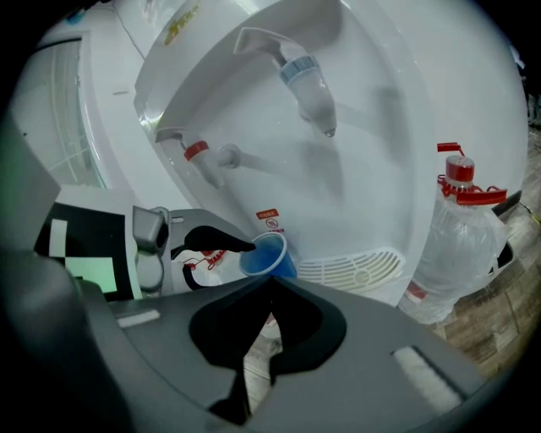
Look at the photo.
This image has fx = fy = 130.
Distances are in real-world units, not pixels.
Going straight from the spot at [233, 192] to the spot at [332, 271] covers 18.5 centimetres.
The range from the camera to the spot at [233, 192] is 17.4 centimetres.
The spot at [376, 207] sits 12.4 centimetres from the camera.
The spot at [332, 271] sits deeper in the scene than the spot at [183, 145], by 7.7 centimetres.
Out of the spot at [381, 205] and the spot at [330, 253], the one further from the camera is the spot at [330, 253].
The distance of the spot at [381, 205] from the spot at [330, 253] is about 10.2 centimetres.
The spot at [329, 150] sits 11.2 centimetres from the camera.
